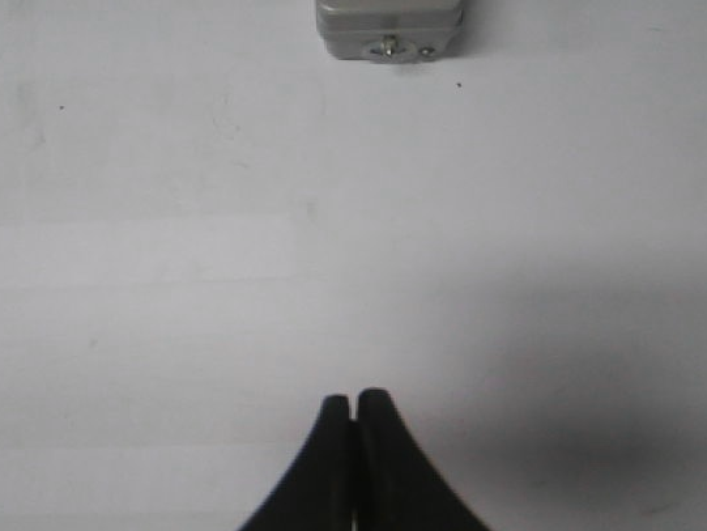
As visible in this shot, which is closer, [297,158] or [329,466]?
[329,466]

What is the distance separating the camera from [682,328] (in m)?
0.288

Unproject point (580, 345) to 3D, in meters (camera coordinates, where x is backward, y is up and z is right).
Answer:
(-0.289, -0.036, 0.102)

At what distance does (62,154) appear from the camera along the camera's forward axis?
29.8 centimetres

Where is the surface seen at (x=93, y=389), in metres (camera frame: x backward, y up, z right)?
(-0.294, -0.056, -0.118)

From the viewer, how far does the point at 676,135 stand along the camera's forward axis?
29.2cm

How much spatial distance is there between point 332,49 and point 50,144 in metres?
0.137

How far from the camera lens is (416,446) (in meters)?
0.092

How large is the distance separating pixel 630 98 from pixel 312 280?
166 millimetres

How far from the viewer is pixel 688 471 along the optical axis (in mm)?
285

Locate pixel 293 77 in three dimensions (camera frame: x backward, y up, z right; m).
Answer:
(-0.298, 0.087, -0.028)

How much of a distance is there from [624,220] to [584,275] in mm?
30

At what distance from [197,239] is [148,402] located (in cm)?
7.7

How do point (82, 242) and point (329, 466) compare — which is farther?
point (82, 242)

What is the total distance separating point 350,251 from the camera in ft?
0.966

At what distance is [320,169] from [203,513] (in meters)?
0.164

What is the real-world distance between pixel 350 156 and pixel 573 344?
13.2cm

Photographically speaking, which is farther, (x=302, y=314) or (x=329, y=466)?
(x=302, y=314)

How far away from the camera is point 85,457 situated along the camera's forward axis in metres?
0.293

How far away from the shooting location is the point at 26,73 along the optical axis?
0.300m

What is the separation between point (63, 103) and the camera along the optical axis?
299 millimetres
